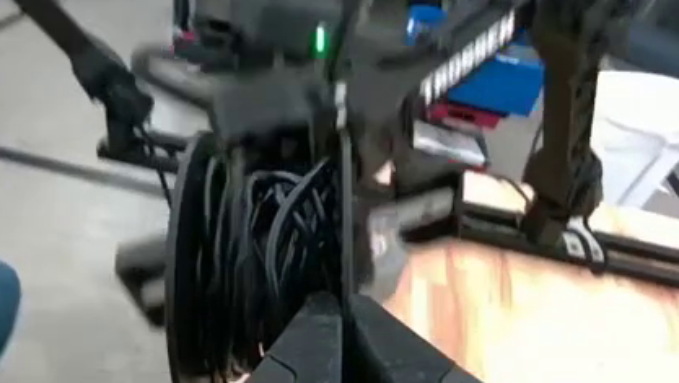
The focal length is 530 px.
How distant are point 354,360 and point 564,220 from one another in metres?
0.704

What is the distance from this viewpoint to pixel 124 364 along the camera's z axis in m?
1.316

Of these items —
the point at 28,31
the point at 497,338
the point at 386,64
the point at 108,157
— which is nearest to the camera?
the point at 386,64

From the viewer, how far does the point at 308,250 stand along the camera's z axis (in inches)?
4.67

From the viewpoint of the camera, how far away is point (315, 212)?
0.395 feet

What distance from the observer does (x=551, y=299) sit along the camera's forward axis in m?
0.692

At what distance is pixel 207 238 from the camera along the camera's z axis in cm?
11.8

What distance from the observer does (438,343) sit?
59.4 centimetres

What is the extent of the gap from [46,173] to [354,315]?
6.861 feet

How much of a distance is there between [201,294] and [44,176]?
2.036 m

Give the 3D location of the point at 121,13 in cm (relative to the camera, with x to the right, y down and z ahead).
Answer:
(-132.4, -107.3, 314.3)

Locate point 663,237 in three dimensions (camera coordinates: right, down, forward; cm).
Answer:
(49.3, 7.2, 84.4)

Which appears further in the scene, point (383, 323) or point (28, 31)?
point (28, 31)

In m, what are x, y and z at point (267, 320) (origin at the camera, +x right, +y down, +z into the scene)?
(-0.016, 0.028, 0.112)

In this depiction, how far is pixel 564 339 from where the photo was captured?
63.7cm

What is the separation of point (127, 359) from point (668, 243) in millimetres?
1225

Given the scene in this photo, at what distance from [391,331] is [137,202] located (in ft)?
6.238

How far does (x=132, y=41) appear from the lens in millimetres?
2867

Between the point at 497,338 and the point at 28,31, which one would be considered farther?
the point at 28,31

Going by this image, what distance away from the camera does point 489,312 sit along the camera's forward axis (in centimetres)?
65.0

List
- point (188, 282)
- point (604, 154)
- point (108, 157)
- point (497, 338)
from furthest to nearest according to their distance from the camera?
point (604, 154)
point (108, 157)
point (497, 338)
point (188, 282)

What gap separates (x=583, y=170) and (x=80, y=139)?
1962 millimetres

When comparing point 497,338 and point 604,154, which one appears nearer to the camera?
point 497,338
